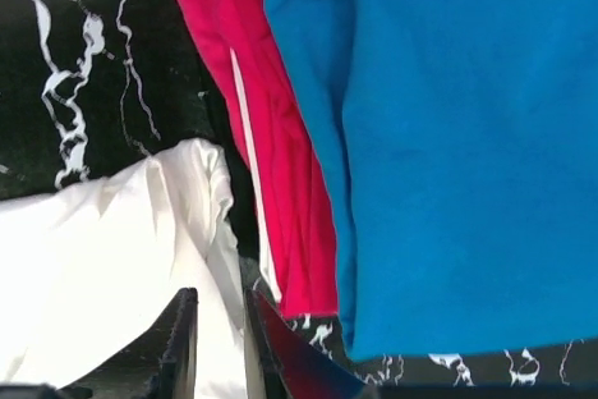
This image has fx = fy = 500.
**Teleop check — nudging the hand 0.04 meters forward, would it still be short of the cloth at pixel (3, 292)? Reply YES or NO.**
YES

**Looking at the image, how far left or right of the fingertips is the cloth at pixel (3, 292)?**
Probably 133 millimeters left.

